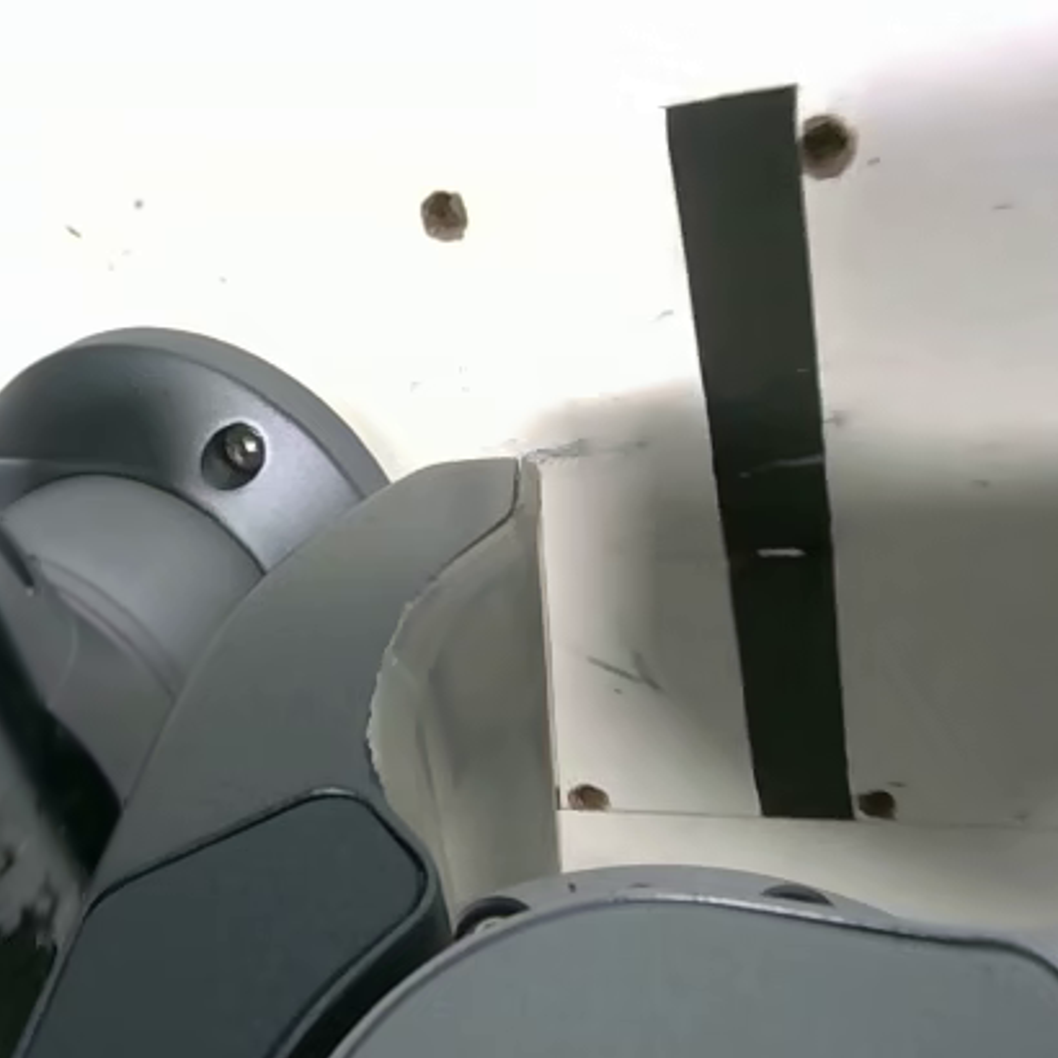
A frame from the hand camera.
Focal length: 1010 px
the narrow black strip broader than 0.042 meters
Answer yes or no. no
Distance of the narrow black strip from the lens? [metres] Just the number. 0.158
